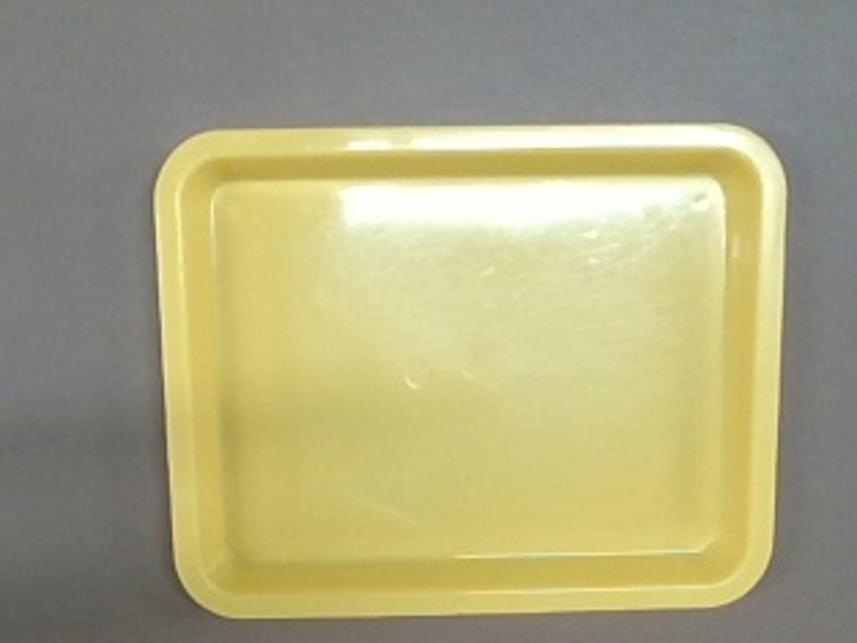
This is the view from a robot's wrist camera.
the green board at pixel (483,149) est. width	not in the image
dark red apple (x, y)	no dark red apple in view
